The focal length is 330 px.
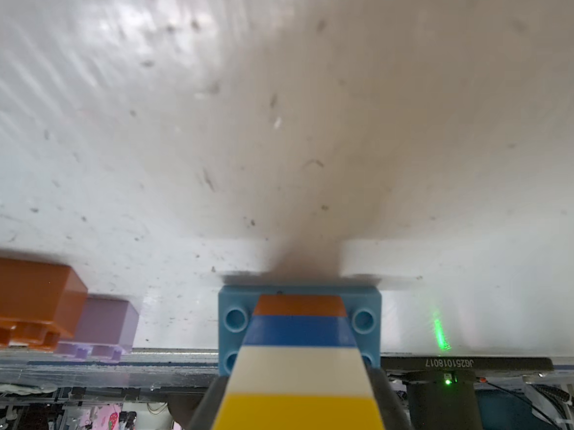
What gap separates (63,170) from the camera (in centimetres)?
7.0

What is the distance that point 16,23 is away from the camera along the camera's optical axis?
0.046 metres

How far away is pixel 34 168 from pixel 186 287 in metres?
0.087

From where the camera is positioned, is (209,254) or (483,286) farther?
(483,286)

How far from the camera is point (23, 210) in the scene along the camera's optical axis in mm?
84

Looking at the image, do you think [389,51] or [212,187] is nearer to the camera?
[389,51]

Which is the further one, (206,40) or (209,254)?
(209,254)

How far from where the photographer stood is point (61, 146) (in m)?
0.064

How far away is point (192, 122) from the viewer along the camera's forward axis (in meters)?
0.059

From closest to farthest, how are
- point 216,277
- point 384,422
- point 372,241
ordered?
point 384,422 → point 372,241 → point 216,277

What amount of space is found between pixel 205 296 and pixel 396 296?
0.300 ft

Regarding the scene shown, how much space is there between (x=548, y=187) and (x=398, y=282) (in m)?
0.074

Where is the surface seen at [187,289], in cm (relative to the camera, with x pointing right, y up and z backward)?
(-4.4, -3.1, -14.8)

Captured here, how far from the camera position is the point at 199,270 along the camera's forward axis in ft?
0.423

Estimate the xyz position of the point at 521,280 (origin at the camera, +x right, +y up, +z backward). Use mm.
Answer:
(97, -25, -134)

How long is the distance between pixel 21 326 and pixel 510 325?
260mm

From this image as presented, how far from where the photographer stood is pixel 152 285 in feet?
0.473

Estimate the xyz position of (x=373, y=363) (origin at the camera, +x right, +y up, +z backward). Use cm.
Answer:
(3.5, -5.5, -13.2)

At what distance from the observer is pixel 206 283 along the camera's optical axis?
14.2cm

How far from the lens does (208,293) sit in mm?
155

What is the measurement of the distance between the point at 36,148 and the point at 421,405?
0.336 m

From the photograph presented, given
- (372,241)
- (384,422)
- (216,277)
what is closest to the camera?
(384,422)

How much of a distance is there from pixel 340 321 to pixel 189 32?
93 mm
